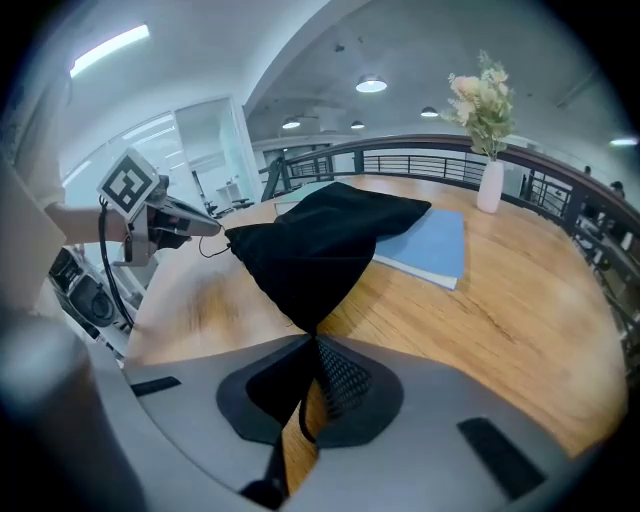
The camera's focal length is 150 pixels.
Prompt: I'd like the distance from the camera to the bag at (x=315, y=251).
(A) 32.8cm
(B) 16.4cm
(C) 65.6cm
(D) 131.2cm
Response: B

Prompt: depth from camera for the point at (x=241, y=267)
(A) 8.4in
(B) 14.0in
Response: A

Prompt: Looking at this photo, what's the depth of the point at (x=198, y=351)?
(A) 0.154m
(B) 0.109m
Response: B

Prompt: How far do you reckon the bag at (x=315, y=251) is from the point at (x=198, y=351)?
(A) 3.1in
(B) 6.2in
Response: B

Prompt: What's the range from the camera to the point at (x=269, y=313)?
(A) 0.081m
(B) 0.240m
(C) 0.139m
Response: C

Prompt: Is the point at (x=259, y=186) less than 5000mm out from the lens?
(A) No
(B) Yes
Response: B

